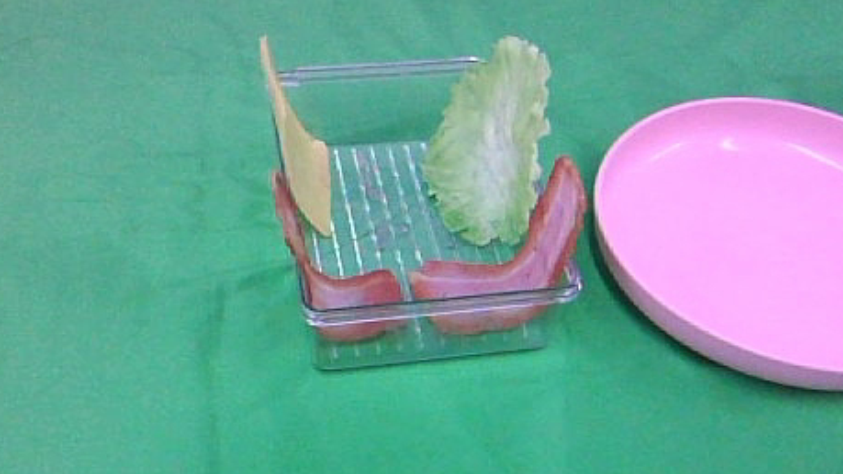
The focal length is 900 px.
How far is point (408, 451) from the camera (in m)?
0.42
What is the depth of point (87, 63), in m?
0.60
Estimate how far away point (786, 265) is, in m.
0.50
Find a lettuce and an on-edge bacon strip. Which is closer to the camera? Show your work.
Lettuce: at (482, 168), depth ~ 49.3 cm
On-edge bacon strip: at (375, 287), depth ~ 44.0 cm
Compare the depths: 44.0 < 49.3
Answer: on-edge bacon strip
